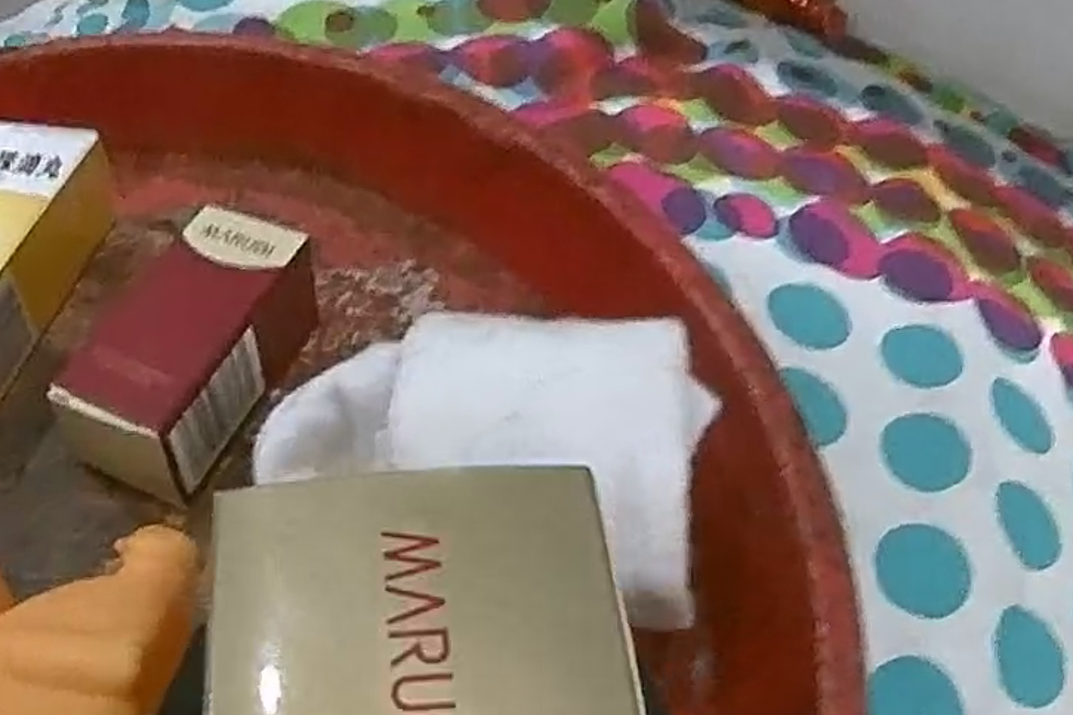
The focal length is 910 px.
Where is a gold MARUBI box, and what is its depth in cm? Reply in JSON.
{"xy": [421, 680], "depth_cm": 8.2}
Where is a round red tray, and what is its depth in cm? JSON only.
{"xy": [813, 569], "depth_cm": 13.9}
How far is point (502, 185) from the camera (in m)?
0.218
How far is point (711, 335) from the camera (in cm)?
17.2
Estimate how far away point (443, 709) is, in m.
0.081
